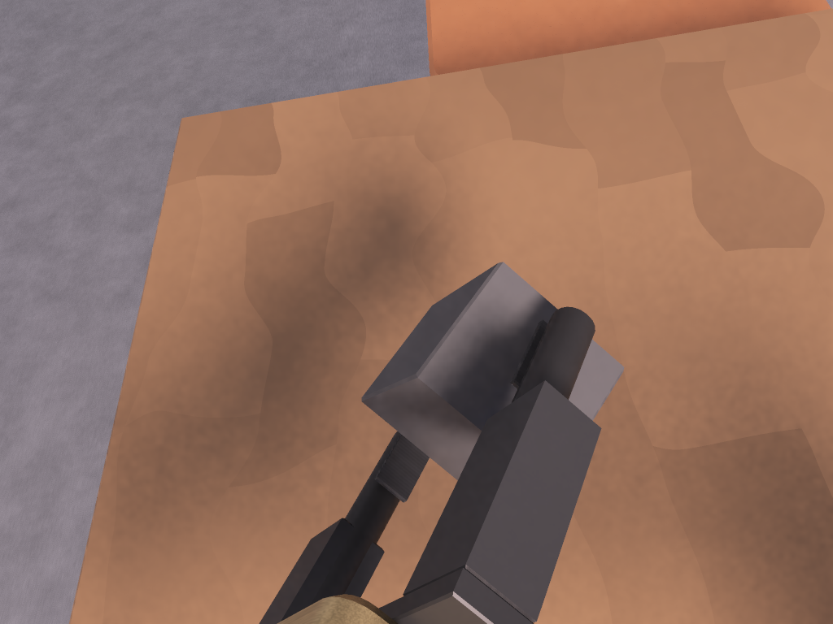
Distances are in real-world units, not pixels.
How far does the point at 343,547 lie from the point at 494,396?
6.8 centimetres

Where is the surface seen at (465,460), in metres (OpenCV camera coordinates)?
(0.015, 0.046, 0.254)

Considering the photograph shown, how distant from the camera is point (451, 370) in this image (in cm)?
22.4

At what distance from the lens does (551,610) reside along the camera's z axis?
0.36 meters

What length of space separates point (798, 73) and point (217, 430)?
0.44 metres

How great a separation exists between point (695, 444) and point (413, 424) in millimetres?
196

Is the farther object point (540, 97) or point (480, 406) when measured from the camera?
point (540, 97)

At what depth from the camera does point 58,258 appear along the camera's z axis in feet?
5.02

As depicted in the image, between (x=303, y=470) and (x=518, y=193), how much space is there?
0.735ft

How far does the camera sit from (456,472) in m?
0.27

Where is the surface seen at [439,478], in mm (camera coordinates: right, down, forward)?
(12, 83, 407)

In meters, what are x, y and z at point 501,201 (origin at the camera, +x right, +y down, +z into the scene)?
(0.054, -0.071, 0.522)

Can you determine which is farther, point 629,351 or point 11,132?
point 11,132

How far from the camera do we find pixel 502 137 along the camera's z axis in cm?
56.0

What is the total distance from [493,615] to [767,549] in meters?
0.26

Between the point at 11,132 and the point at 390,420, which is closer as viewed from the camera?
the point at 390,420

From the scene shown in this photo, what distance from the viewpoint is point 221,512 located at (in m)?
0.41

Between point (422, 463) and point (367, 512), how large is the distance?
28 millimetres

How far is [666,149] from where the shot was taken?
0.53 meters

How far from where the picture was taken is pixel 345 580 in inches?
9.46

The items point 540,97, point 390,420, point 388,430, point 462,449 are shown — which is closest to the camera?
point 462,449

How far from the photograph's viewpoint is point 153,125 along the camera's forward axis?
68.84 inches

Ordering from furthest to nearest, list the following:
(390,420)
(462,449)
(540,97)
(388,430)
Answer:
(540,97) → (388,430) → (390,420) → (462,449)
